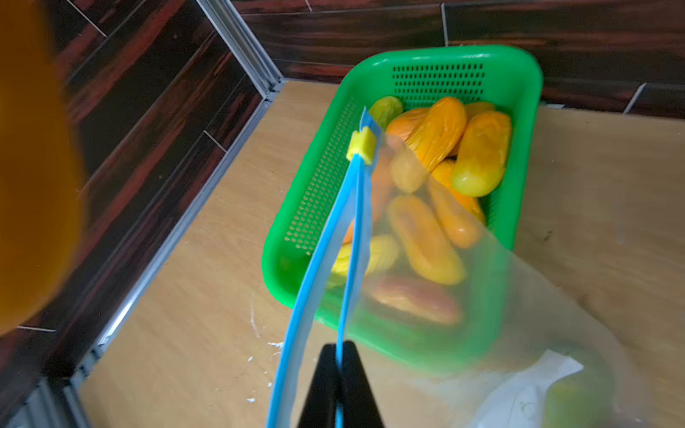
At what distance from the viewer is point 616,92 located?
36.0cm

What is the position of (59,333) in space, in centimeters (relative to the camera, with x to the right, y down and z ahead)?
(-54.5, 21.2, 53.8)

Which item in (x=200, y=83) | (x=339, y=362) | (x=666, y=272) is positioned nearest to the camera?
(x=339, y=362)

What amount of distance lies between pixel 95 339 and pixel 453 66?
0.828m

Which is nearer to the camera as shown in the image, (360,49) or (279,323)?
(279,323)

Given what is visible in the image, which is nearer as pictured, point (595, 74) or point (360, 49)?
point (595, 74)

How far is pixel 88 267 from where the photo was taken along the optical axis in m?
0.544

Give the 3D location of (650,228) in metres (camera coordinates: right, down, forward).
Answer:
(0.326, 0.013, 0.316)

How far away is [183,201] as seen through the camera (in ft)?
2.146

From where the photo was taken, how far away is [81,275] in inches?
21.19

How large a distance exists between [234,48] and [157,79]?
0.182 m

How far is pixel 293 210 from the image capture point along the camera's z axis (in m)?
0.376

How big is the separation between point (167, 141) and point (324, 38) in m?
0.383

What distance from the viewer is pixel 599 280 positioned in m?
0.314

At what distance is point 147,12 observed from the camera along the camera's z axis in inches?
19.03

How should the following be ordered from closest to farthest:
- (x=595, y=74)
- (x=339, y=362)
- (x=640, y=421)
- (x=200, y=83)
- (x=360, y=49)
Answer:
1. (x=339, y=362)
2. (x=640, y=421)
3. (x=595, y=74)
4. (x=360, y=49)
5. (x=200, y=83)

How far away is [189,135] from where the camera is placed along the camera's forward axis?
2.031 ft

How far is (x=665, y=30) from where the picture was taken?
283 mm

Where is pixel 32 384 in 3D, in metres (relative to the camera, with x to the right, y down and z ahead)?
(-0.583, 0.298, 0.532)

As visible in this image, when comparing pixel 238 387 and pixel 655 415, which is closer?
pixel 655 415

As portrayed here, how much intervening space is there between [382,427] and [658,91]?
1.577 ft

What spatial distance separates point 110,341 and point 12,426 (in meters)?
0.210

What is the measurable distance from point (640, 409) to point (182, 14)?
82.0 centimetres
